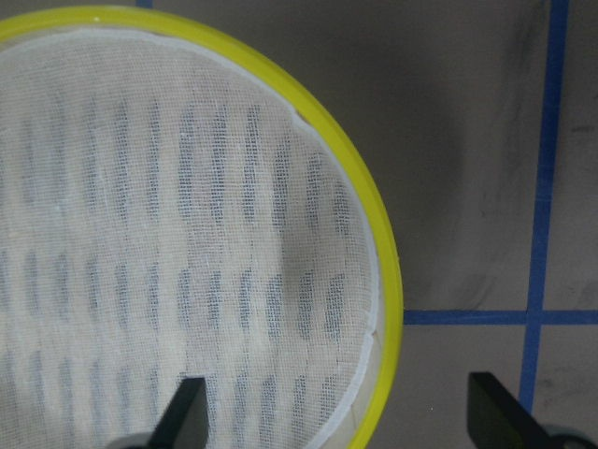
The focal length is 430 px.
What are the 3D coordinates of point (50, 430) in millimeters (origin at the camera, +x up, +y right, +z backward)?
(-102, -124, -209)

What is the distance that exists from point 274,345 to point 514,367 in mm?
178

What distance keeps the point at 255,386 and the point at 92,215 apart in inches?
4.41

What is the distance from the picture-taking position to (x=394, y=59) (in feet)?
0.838

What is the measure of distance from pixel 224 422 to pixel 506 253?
0.195m

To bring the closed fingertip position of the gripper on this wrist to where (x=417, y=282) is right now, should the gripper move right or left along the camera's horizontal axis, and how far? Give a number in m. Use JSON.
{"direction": "right", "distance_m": 0.062}

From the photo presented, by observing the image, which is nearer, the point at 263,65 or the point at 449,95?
the point at 263,65

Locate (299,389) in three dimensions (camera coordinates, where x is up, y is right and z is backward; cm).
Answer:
(-7.9, -0.2, -20.4)

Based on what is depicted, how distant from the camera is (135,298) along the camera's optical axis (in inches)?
8.15

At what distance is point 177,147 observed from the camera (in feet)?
0.630

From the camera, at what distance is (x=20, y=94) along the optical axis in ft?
0.589

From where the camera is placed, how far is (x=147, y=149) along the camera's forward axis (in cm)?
19.3

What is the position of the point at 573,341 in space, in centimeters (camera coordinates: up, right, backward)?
(-7.9, 17.7, -28.3)

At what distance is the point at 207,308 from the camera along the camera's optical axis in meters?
0.207

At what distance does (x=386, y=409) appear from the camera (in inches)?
11.69

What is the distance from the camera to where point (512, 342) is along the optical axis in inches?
11.20

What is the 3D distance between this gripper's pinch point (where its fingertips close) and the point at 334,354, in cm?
3.8

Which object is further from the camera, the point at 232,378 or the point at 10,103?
the point at 232,378

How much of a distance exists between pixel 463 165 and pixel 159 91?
0.180m

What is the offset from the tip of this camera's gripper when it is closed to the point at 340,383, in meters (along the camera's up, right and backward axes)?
(-0.013, 0.006, -0.037)

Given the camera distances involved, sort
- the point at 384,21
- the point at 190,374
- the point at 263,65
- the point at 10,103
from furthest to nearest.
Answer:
the point at 384,21
the point at 190,374
the point at 10,103
the point at 263,65

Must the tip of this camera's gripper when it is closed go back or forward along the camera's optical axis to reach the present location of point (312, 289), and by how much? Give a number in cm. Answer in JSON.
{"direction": "forward", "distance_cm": 3.9}

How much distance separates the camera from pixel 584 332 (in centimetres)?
28.1

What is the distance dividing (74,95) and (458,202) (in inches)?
8.50

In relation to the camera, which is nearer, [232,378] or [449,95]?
[232,378]

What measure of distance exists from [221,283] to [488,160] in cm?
17.6

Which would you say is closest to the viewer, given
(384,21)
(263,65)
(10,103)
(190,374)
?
(263,65)
